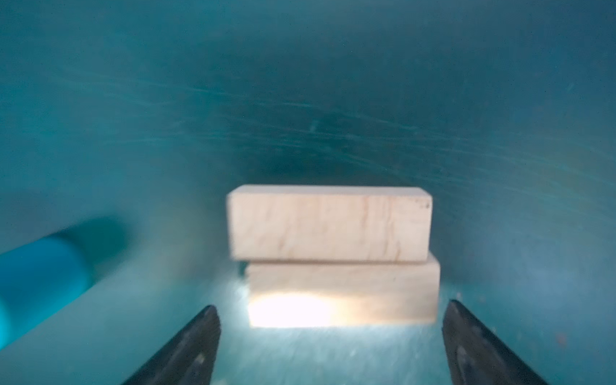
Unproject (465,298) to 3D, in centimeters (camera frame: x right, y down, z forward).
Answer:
(7.2, 4.5, 10.9)

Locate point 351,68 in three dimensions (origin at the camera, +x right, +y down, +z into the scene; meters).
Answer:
(0.017, -0.045, 0.091)

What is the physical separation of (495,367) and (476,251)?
0.047 meters

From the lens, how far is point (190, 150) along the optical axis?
10.5 cm

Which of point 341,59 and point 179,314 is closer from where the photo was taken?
point 341,59

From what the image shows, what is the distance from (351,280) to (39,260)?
0.126 meters

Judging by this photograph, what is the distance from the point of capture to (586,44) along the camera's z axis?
81mm

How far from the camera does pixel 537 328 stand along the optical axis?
0.359 ft

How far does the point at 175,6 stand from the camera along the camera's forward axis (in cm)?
9.3

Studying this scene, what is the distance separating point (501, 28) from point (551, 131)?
0.144ft

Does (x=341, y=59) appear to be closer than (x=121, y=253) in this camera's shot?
Yes

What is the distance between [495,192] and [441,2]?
74mm

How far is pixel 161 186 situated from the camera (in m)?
0.110

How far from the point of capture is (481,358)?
0.074 meters

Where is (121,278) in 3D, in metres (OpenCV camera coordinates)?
(-0.086, 0.037, 0.123)

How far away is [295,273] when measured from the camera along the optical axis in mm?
97

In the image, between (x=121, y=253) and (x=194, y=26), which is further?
(x=121, y=253)

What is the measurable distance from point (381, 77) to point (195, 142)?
8.0 cm

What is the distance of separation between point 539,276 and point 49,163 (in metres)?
0.219

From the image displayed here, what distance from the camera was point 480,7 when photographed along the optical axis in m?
0.082

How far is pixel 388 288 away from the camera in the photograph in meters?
0.095
